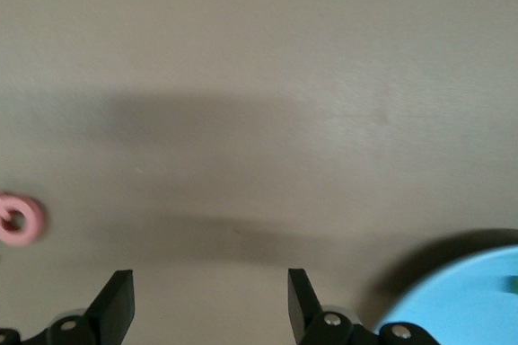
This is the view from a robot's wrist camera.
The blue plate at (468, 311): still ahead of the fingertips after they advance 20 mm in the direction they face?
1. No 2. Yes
2.
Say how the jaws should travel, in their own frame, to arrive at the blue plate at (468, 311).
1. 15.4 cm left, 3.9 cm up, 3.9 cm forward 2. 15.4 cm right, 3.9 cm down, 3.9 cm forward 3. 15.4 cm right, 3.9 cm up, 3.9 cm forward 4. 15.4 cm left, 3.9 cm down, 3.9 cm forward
2.
